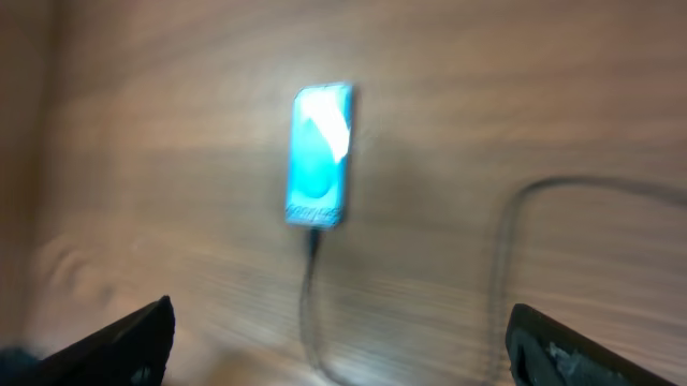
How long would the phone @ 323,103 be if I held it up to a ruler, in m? 0.153 m
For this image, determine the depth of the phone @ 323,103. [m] 0.372 m
